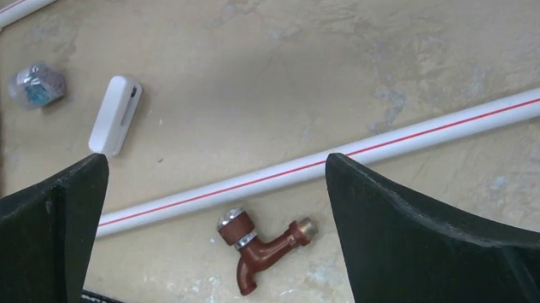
Starting at the middle of the photo, does the path to the thin pipe at x=539, y=101 head away from or towards the left border? Answer: away from
If this photo were rotated a quarter turn counterclockwise, would the thin pipe at x=539, y=101 end up above or below the faucet at x=260, y=253? Answer: above
